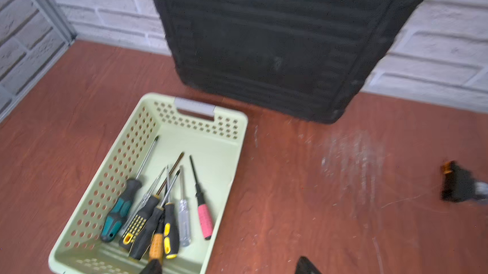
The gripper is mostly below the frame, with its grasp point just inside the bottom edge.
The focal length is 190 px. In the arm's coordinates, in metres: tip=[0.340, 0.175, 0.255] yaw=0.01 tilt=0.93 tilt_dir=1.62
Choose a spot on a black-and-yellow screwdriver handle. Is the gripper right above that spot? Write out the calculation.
Black-and-yellow screwdriver handle: pixel (172, 241)
Going straight down, the gripper lands at: (242, 267)
Gap right in the picture ≈ -0.117 m
Gap up in the picture ≈ 0.036 m
Picture right, in the arm's axes = (cos(yaw), sin(yaw)) = (cos(0.01), sin(0.01)) = (1.000, 0.010)
Picture up, in the arm's axes = (-sin(yaw), cos(yaw)) = (-0.010, 1.000)
Move = gap right × picture right + gap up × picture up = -0.117 × (1.000, 0.010) + 0.036 × (-0.010, 1.000) = (-0.117, 0.035) m
New position = tip + move = (0.340, 0.175) + (-0.117, 0.035) = (0.223, 0.210) m
Length of the move = √((-0.117)² + 0.035²) = 0.122 m
Lined up (within 0.02 m)? 0.122 ≥ 0.02, so no
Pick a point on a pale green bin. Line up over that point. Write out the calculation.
Pale green bin: pixel (92, 262)
Going straight down, the gripper lands at: (242, 267)
Gap right in the picture ≈ -0.234 m
Gap up in the picture ≈ 0.005 m
Picture right, in the arm's axes = (cos(yaw), sin(yaw)) = (cos(0.01), sin(0.01)) = (1.000, 0.010)
Picture up, in the arm's axes = (-sin(yaw), cos(yaw)) = (-0.010, 1.000)
Move = gap right × picture right + gap up × picture up = -0.234 × (1.000, 0.010) + 0.005 × (-0.010, 1.000) = (-0.234, 0.003) m
New position = tip + move = (0.340, 0.175) + (-0.234, 0.003) = (0.106, 0.178) m
Length of the move = √((-0.234)² + 0.003²) = 0.234 m
Lined up to begin with (within 0.02 m)? 0.234 ≥ 0.02, so no
